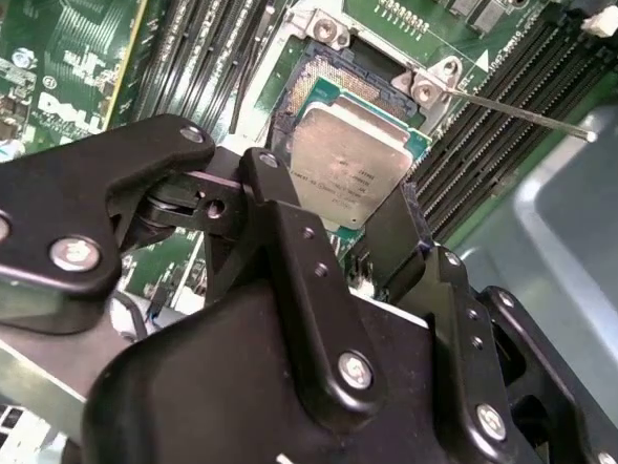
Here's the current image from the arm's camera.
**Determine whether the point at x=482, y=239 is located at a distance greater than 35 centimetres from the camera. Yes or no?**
No.

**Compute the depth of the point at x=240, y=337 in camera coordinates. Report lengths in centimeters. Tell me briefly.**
It's about 6.8 centimetres away.

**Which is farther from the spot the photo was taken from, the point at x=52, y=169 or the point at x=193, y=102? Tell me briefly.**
The farther one is the point at x=193, y=102.

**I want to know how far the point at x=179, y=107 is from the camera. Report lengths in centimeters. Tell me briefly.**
Somewhere near 17.2 centimetres.

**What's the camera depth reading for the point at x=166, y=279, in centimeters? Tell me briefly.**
23.3 centimetres or so.

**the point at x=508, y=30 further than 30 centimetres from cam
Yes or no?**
No.

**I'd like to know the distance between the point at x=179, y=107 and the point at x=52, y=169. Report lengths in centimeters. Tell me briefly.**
Somewhere around 10.8 centimetres.

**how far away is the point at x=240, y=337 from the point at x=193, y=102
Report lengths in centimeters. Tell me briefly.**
About 13.0 centimetres, straight-line.

